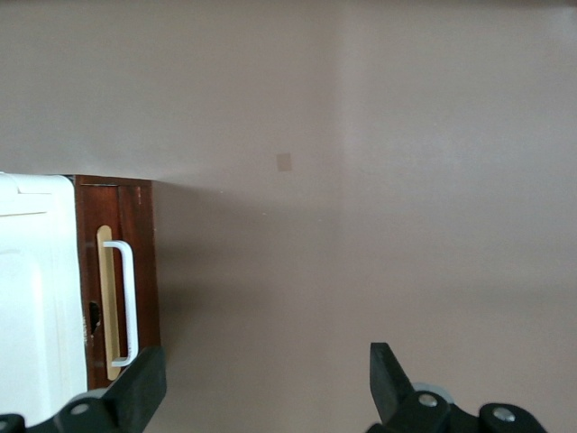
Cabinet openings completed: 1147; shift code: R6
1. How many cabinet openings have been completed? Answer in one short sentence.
1147 cabinet openings have been completed.
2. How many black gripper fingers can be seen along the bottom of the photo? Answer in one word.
Two
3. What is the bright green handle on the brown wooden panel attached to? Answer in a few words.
The handle is white, not green.
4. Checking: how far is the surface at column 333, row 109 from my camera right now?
Along the camera's viewing axis, the surface at column 333, row 109 is 0.579 m out.
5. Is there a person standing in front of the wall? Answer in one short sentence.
No, there is no person in view.
